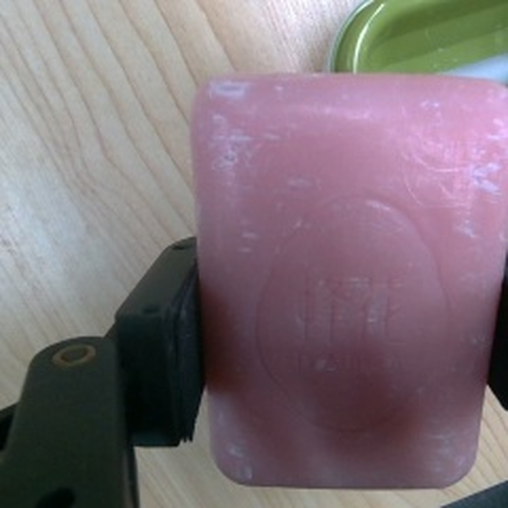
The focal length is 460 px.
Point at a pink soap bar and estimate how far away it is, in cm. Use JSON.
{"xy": [354, 166], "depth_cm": 7.0}
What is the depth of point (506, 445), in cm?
21.7
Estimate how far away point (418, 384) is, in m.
0.081
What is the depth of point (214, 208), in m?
0.073
